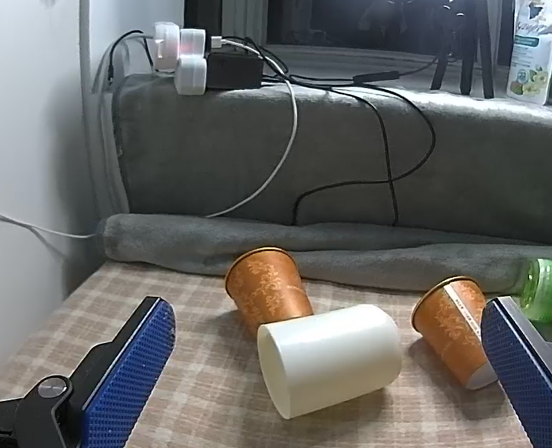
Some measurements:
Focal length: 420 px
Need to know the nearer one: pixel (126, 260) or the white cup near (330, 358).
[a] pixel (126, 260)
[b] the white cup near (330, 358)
b
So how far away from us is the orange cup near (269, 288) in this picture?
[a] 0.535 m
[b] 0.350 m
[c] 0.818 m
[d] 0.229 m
b
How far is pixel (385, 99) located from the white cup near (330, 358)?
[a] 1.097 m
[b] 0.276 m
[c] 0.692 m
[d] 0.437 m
b
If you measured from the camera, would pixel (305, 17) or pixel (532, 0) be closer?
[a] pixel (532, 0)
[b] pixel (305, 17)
a
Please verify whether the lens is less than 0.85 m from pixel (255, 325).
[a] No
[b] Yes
b
